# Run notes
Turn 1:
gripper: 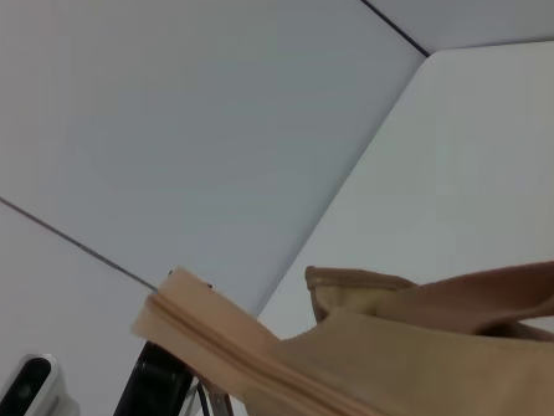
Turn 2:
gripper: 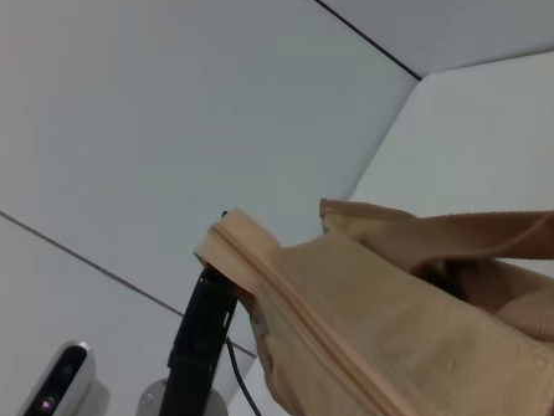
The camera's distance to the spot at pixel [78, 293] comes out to 83.7 centimetres.
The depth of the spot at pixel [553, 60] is 69.7 centimetres.
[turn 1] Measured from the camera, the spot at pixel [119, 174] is 79.3 centimetres away.
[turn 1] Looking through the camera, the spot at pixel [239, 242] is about 85.4 centimetres away.
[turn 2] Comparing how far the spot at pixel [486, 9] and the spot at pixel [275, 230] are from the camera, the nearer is the spot at pixel [486, 9].
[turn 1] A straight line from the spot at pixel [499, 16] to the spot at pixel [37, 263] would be 52.4 centimetres long.
